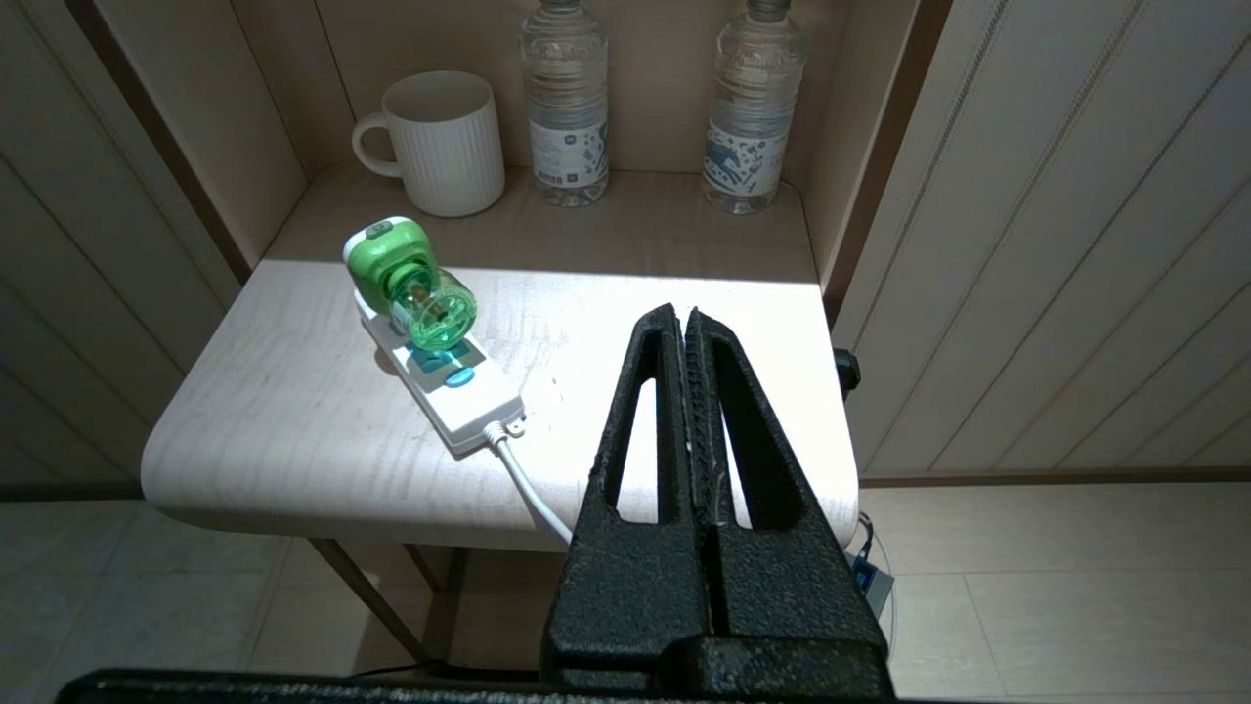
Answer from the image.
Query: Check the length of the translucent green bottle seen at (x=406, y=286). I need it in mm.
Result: 90
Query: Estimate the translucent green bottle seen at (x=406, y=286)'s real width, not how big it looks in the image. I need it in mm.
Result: 50
